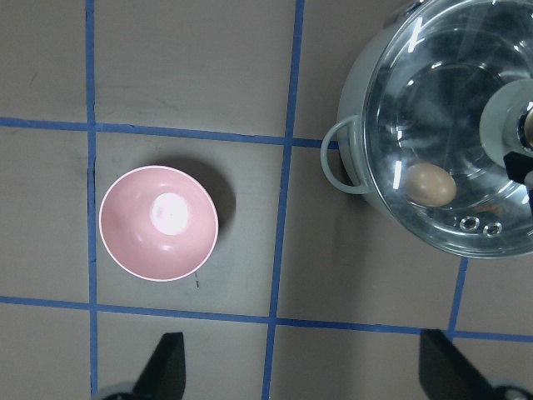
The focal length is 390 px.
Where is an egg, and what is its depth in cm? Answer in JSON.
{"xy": [430, 187], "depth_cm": 40.1}
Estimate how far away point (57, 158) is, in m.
0.475
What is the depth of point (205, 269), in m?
0.500
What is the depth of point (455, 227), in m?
0.377
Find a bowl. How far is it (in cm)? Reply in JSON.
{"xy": [158, 220], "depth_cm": 48.1}
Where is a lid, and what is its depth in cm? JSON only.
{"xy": [445, 71], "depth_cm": 39.8}
